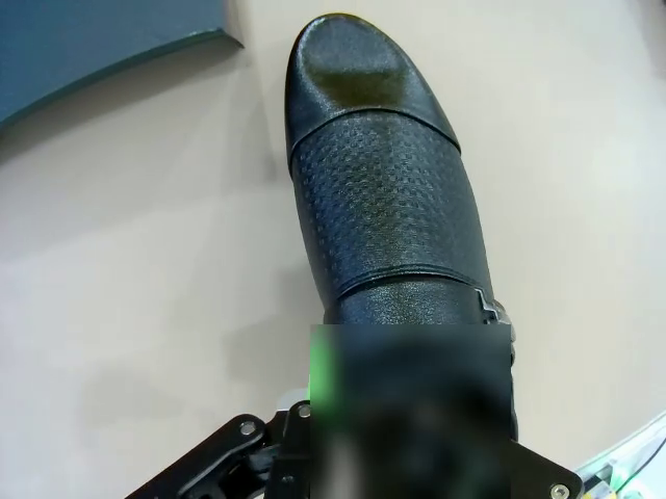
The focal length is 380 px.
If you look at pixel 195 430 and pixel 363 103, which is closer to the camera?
pixel 363 103

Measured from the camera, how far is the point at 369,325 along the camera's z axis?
4.65 inches

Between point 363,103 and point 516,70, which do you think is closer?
point 363,103

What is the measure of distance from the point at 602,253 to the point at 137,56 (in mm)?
297

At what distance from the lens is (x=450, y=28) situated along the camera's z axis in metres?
0.196

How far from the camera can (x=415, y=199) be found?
144 mm

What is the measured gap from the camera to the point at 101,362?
0.205m

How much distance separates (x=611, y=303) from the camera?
0.225m

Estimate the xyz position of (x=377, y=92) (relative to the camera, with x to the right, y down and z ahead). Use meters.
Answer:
(0.019, -0.073, 0.158)

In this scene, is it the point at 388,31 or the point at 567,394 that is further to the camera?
the point at 567,394

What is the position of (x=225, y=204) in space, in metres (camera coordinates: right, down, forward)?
(-0.060, -0.028, 0.200)

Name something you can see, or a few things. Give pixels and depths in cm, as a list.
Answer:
- dark stand (94, 47): 12.3 cm

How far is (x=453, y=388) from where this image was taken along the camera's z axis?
0.103 meters

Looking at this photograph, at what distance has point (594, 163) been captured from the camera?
0.696ft

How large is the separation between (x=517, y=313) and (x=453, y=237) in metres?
0.111

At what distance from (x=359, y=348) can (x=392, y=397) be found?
0.018 metres

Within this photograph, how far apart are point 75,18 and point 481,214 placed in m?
0.238

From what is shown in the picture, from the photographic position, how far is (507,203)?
0.692 feet
